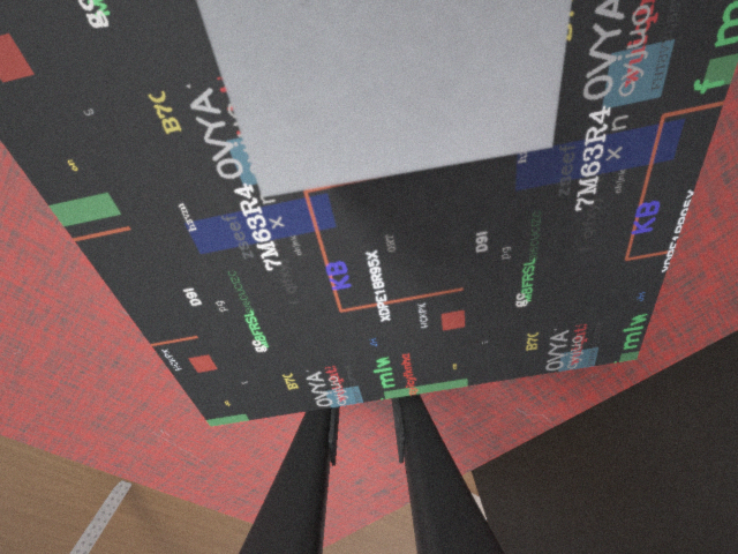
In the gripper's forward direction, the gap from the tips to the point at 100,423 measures 0.8 inches.
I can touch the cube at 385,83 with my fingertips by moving 0.1 inches to the right, 3.8 inches up and 2.2 inches back.
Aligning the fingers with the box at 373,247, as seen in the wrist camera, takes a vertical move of 2.7 inches up.
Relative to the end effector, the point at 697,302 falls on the right.
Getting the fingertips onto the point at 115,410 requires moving 5.1 inches to the left, 1.4 inches down and 0.8 inches forward.
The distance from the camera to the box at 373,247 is 2.7 inches.
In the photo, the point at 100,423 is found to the left of the gripper.
